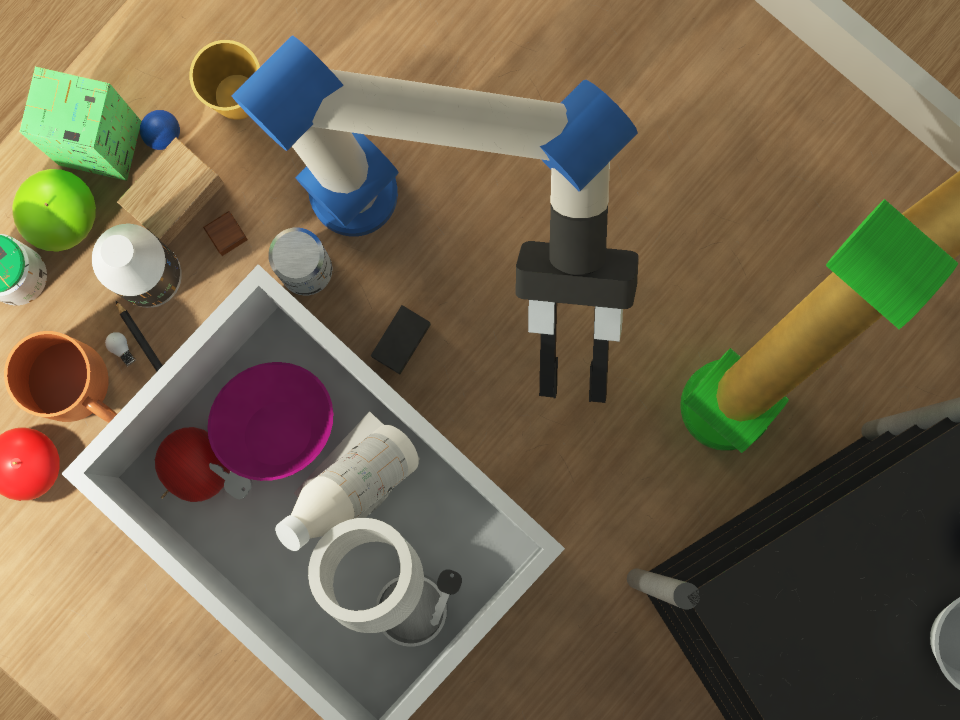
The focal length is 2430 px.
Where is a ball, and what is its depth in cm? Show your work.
Pixel: (159, 129)
Opposite edges: (144, 142), (174, 116)
Apparent size = √((174 - 144)² + (142 - 116)²) = 40 px
Actual size ≈ 4.0 cm
Distance = focal length × actual size / apparent size = 2430 × 4.0 / 40 = 243.0 cm
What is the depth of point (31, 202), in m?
2.37
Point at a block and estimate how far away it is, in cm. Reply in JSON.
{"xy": [225, 233], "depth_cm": 240.6}
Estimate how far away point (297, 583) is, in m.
2.41
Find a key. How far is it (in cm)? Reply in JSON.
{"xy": [446, 589], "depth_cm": 233.0}
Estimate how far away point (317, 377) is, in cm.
235.1
